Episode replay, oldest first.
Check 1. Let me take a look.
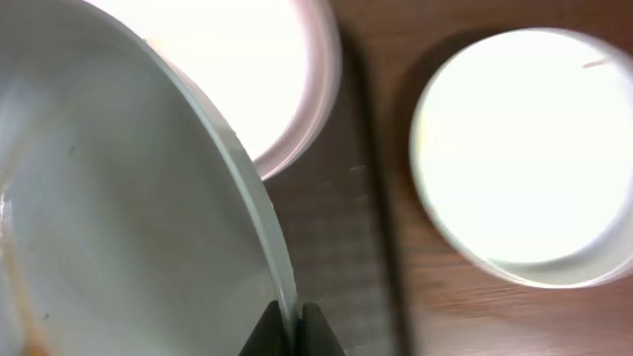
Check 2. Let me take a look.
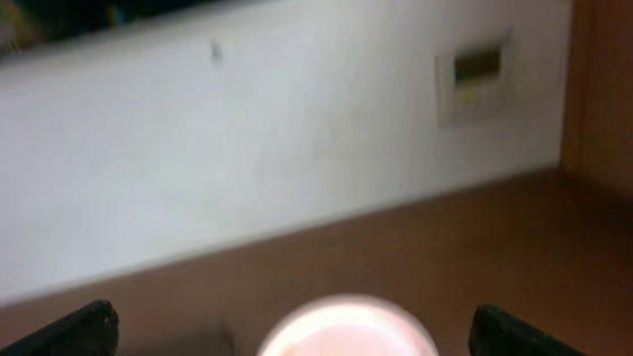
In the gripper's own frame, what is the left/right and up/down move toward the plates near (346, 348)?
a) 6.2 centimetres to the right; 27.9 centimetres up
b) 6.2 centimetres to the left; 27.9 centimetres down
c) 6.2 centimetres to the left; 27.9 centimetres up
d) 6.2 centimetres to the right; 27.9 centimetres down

d) 6.2 centimetres to the right; 27.9 centimetres down

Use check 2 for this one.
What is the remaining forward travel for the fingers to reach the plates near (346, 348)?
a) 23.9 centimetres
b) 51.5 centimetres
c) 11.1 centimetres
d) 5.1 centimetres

a) 23.9 centimetres

